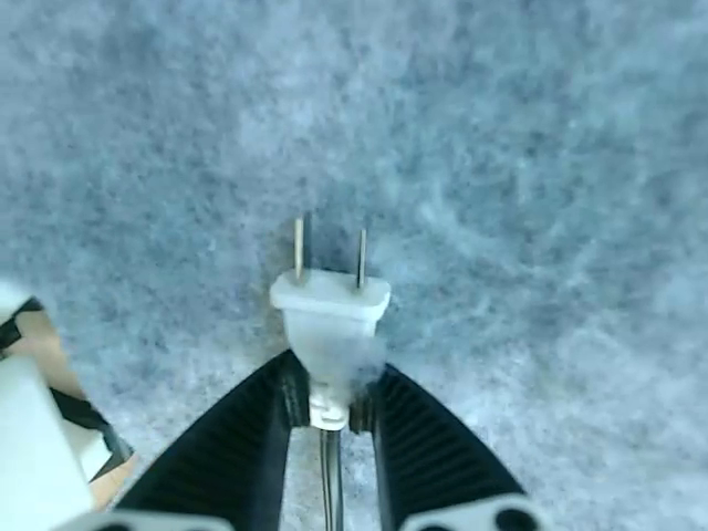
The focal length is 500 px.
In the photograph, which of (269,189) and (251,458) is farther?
(269,189)

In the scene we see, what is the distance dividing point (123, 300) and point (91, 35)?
0.062 meters

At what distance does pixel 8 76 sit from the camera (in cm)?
10.6

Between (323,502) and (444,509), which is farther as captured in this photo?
(323,502)

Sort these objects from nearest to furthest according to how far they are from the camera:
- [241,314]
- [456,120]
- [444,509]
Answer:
[444,509] < [456,120] < [241,314]

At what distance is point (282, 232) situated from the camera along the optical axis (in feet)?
0.379

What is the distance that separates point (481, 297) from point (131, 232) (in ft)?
0.276

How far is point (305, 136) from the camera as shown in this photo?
10.5cm

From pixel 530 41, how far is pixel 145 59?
76mm

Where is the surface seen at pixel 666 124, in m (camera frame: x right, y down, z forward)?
(0.058, -0.027, 0.096)

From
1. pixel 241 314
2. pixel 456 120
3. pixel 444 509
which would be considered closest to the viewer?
pixel 444 509

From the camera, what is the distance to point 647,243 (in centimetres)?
10.6

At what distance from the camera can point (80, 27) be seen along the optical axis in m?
0.101

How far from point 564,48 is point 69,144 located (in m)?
0.105

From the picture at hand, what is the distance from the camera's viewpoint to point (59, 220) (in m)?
0.120

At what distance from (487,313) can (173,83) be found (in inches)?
3.34

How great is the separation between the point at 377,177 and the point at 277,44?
3.3 centimetres

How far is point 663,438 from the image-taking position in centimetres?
12.2

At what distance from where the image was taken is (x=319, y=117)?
0.339 ft

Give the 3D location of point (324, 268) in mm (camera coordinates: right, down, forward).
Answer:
(-10, 0, 118)

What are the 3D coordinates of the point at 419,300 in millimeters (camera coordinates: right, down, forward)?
(13, 8, 118)

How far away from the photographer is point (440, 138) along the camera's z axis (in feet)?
0.335
